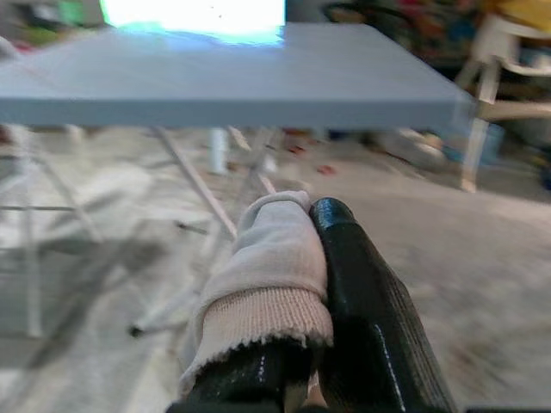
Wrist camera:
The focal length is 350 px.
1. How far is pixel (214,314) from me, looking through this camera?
Its depth is about 2.4 inches.
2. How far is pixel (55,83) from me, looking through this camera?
Its depth is about 19.8 inches.
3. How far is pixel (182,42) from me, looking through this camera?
Its depth is about 31.8 inches.
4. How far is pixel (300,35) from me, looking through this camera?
Its depth is about 34.9 inches.
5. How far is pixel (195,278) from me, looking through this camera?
Its depth is about 45.3 inches.
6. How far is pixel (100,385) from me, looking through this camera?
Its depth is about 34.1 inches.
